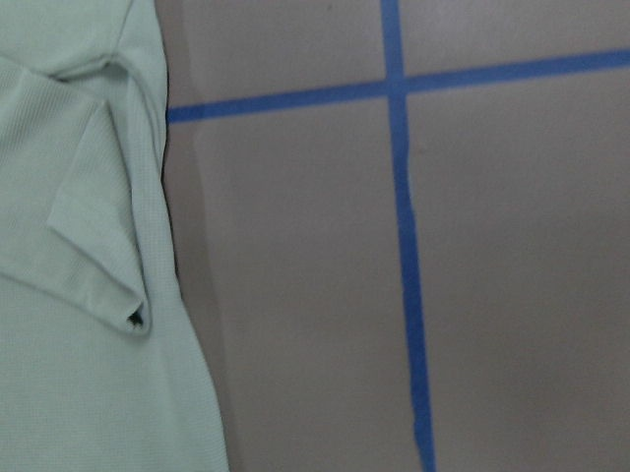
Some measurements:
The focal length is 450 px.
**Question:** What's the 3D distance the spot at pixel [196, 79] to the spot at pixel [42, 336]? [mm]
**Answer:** 185 mm.

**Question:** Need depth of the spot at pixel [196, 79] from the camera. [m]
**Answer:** 0.275 m.

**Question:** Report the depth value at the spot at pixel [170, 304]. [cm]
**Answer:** 25.8 cm.

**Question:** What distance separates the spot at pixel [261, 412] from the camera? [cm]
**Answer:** 25.6 cm.

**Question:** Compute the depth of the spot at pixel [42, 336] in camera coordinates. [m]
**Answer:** 0.282 m.

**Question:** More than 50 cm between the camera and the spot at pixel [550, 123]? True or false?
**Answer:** False.

